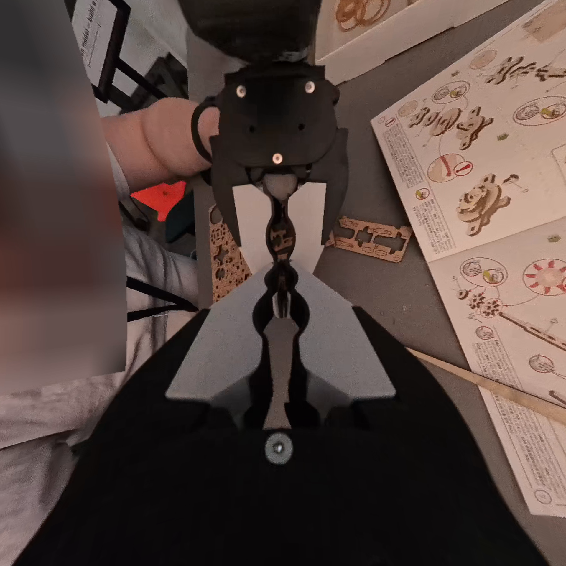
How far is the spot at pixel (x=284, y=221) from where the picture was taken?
25.9 centimetres.
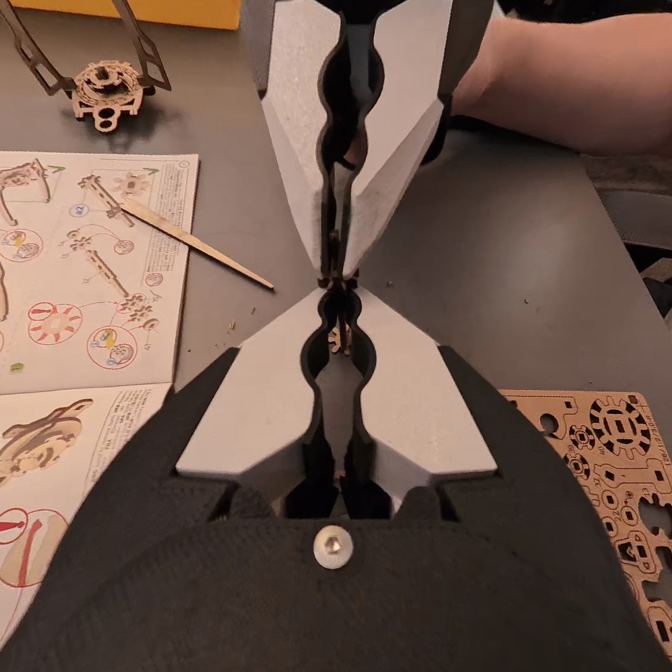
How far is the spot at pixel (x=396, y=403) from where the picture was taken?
8.0 centimetres.
